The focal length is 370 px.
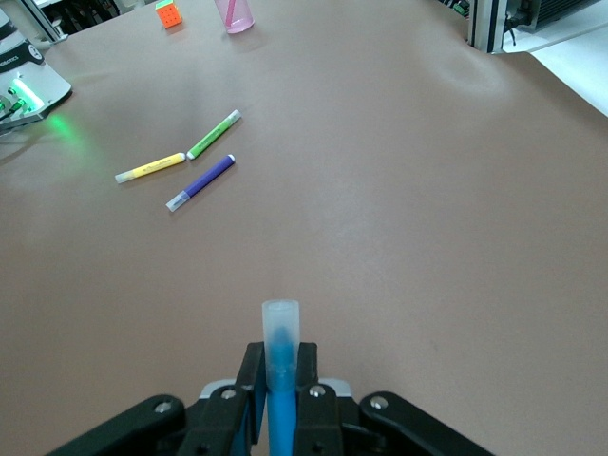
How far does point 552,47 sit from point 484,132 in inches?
9.10

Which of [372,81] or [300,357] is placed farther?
[372,81]

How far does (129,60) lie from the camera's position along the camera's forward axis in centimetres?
107.6

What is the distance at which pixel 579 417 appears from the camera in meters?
0.276

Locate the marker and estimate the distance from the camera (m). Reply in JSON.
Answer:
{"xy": [279, 341], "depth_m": 0.151}

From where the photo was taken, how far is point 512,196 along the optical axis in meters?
0.418

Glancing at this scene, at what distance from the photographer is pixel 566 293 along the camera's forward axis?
33.4cm

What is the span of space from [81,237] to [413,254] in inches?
20.19

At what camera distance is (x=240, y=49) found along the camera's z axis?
2.954 feet

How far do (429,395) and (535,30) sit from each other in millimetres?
638

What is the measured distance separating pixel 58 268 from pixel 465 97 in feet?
2.192

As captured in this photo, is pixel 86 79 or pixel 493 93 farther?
pixel 86 79

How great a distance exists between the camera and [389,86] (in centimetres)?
62.4

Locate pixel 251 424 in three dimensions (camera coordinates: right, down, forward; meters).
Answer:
(-0.018, 0.065, 0.122)

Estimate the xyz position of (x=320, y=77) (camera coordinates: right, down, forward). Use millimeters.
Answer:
(28, -294, 708)

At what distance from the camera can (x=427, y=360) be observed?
0.330 metres

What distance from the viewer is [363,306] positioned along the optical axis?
1.250ft

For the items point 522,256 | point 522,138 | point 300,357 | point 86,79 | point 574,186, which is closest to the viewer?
point 300,357
